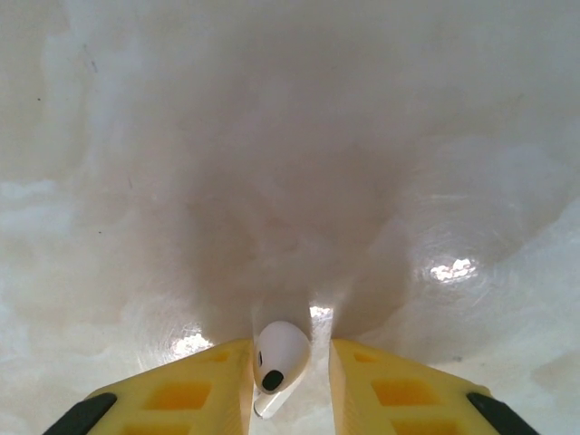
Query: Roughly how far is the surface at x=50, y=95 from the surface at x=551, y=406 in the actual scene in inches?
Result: About 5.6 inches
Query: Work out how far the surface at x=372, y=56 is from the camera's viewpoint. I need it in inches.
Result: About 2.6 inches
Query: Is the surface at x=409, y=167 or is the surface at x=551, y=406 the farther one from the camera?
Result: The surface at x=551, y=406
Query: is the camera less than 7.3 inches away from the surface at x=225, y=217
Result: Yes
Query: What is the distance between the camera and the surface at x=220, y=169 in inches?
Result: About 3.0 inches
